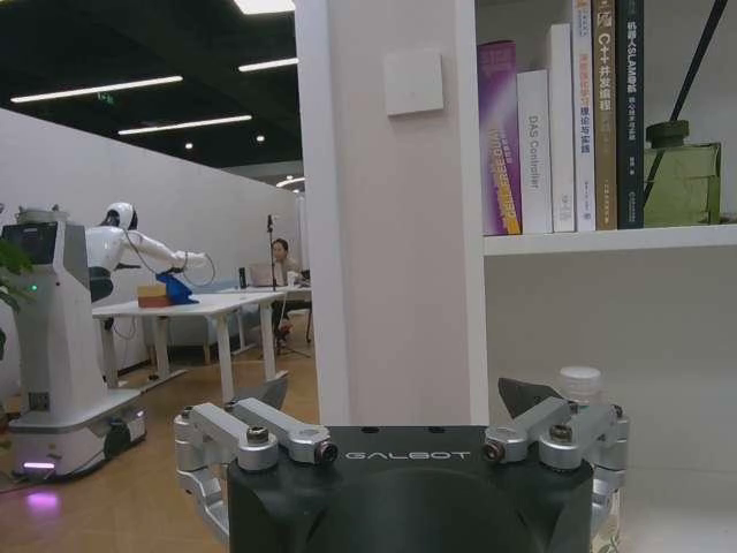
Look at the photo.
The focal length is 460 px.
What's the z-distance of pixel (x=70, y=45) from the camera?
In this image, the depth of pixel (x=70, y=45) is roughly 5.64 metres.
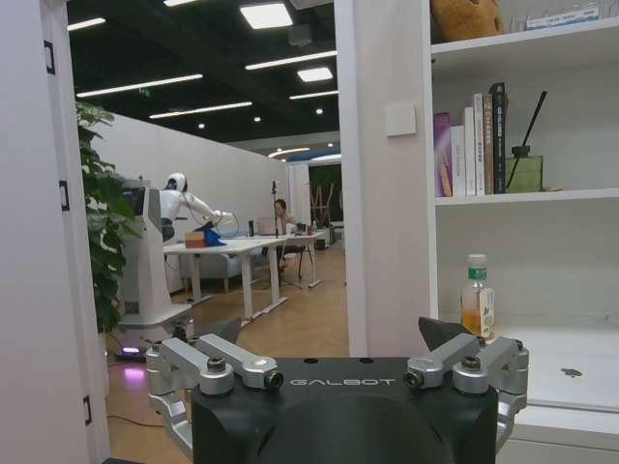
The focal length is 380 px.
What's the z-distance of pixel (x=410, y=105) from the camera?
In this image, the depth of pixel (x=410, y=105) is roughly 1.12 metres.
